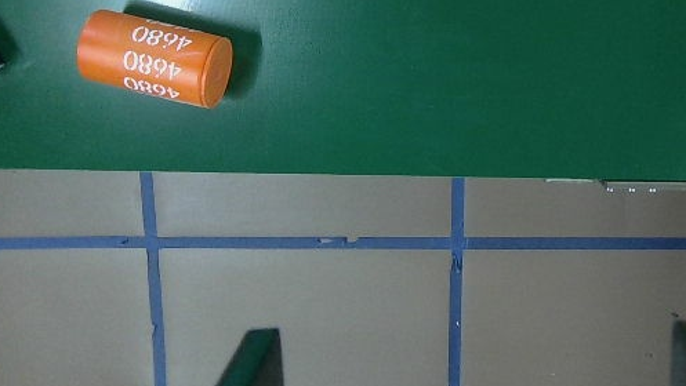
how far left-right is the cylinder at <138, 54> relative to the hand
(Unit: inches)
left by 7.4 inches
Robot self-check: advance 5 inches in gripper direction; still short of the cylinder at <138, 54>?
yes
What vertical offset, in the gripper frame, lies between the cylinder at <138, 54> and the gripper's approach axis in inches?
up by 2.6 inches
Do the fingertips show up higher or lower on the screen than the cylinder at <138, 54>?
lower
